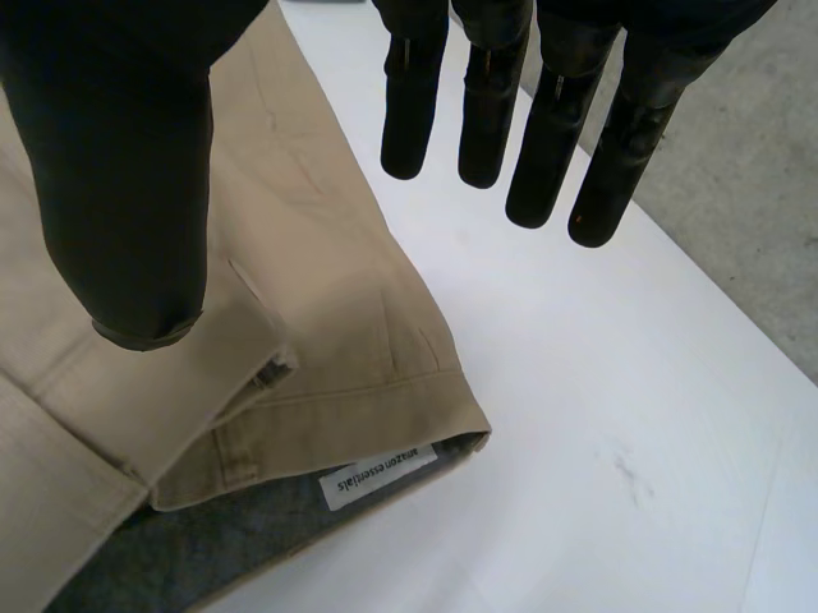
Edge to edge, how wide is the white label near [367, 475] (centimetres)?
~1.6 centimetres
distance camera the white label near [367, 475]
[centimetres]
~26.2 centimetres
